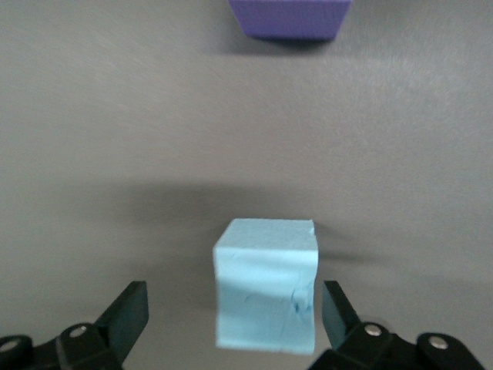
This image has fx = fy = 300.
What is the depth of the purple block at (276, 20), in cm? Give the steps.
Actual size ≈ 6.2 cm
Opposite edges: (236, 20), (343, 20)
Size in pixels = 343 - 236 = 107 px
Depth = focal length * actual size / size in pixels = 300 * 6.2 / 107 = 17.4 cm
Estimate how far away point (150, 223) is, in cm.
23.5
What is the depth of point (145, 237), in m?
0.24
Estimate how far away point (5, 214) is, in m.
0.25
